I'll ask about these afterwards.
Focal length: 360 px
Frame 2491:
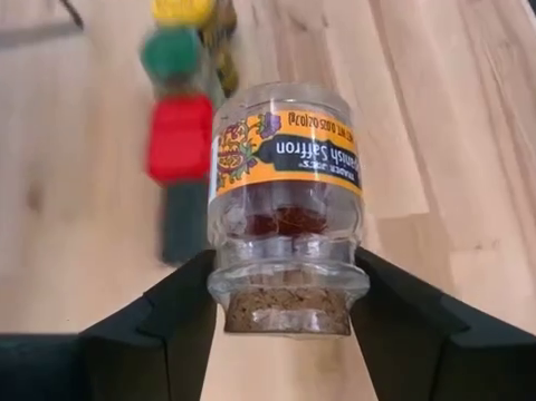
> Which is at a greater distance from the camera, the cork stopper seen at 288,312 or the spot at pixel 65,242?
the spot at pixel 65,242
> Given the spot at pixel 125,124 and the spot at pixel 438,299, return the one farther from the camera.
the spot at pixel 125,124
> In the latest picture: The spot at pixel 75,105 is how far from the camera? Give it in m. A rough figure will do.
0.38m
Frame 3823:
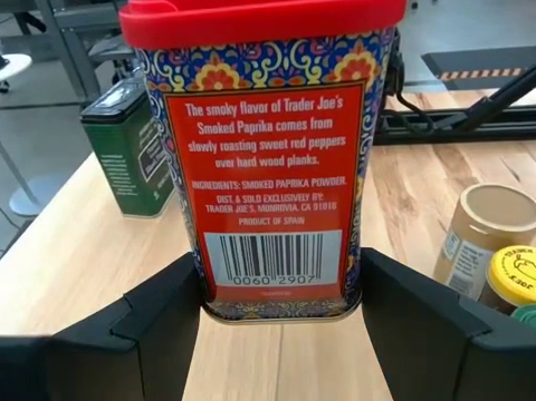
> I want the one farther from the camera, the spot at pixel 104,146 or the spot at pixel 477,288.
the spot at pixel 477,288
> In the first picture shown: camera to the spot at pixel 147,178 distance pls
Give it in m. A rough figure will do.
0.34m
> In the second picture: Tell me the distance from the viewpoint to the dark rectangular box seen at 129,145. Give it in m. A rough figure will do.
0.23m
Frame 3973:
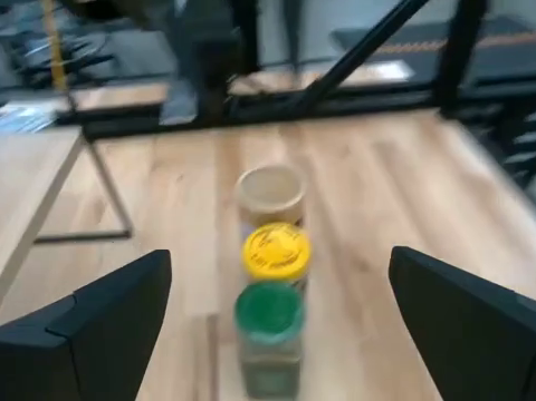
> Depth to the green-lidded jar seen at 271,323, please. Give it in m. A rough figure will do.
0.22m
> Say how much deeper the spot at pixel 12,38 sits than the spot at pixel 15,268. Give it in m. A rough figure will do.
1.77m
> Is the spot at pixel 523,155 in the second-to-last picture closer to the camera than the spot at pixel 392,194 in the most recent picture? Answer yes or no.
no
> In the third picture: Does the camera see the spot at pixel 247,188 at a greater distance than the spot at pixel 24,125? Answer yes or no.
no
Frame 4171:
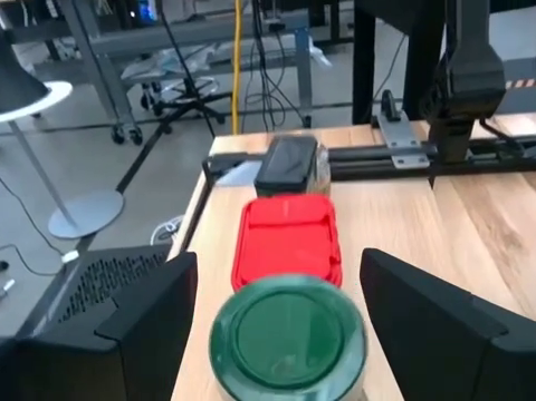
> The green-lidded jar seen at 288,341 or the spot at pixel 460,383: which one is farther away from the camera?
the green-lidded jar seen at 288,341
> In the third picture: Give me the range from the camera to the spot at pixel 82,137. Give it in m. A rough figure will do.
0.31m
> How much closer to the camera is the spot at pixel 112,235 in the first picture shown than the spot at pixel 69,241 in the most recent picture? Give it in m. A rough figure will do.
1.43m
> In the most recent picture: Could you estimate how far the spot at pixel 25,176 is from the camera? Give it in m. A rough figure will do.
2.34m
